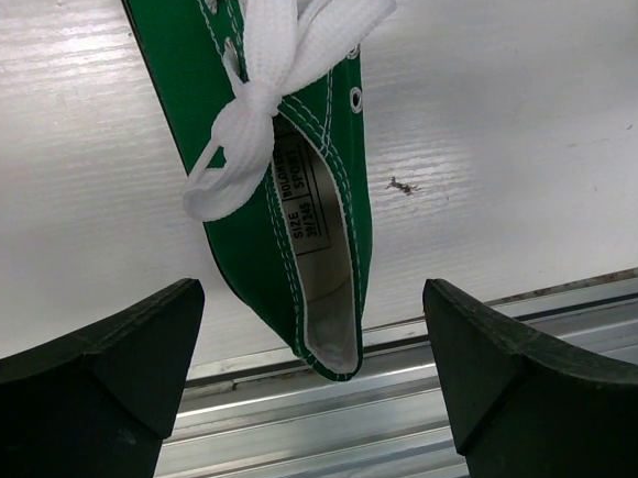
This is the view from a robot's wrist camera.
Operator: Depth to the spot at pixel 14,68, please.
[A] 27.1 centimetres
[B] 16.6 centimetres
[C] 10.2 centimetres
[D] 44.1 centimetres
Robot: [B] 16.6 centimetres
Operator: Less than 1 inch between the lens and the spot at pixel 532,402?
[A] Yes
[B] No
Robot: [B] No
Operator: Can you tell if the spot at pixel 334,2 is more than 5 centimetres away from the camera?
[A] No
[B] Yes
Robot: [B] Yes
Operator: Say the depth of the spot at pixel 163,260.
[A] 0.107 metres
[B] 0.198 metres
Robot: [B] 0.198 metres
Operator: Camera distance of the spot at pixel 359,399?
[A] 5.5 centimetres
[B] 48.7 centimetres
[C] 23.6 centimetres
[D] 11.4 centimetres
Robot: [C] 23.6 centimetres
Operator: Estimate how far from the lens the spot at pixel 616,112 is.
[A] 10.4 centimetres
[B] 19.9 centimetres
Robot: [B] 19.9 centimetres
